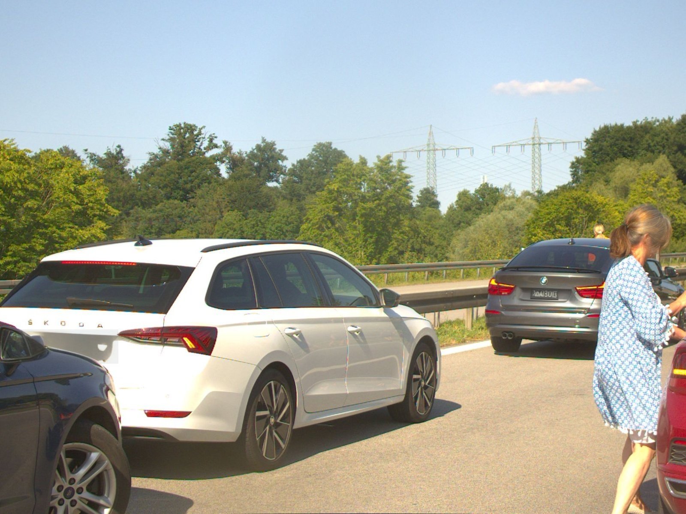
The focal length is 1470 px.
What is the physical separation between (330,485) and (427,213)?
68506 millimetres

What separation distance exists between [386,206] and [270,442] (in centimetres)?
6585

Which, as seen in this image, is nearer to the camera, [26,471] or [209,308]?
[26,471]

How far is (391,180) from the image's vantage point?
75.5 meters

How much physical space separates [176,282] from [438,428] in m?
3.78

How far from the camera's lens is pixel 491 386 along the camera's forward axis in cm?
1474

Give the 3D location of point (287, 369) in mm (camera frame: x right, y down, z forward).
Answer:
(-363, 730, 9584)

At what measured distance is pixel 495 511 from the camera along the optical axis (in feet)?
26.9

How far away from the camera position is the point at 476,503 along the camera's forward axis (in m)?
8.31

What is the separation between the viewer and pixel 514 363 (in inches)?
682

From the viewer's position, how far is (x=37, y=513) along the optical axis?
618cm

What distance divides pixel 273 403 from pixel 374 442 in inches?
64.7

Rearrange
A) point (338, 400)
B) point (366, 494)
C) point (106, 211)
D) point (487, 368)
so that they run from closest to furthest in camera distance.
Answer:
point (366, 494)
point (338, 400)
point (487, 368)
point (106, 211)

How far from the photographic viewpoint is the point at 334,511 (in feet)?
26.7

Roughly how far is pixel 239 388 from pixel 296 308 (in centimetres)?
114

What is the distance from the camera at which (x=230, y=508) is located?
8.12m

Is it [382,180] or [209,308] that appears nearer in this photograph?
[209,308]

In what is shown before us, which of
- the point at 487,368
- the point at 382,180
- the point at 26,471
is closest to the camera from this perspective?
the point at 26,471

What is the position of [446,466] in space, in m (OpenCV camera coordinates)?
(0.69, 1.37, 9.69)

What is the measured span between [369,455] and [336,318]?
101cm

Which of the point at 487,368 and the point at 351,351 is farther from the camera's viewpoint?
the point at 487,368

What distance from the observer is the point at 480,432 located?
11.3 meters

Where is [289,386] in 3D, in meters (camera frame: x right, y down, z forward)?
(-0.34, 0.82, 9.30)
